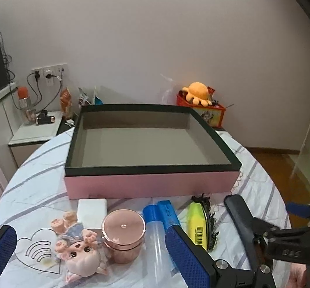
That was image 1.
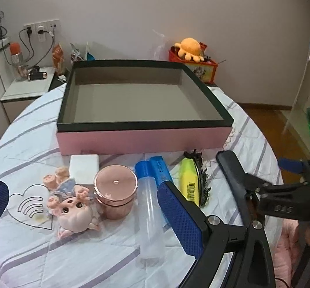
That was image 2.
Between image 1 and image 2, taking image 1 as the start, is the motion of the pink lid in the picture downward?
No.
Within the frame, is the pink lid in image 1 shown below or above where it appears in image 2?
Below.
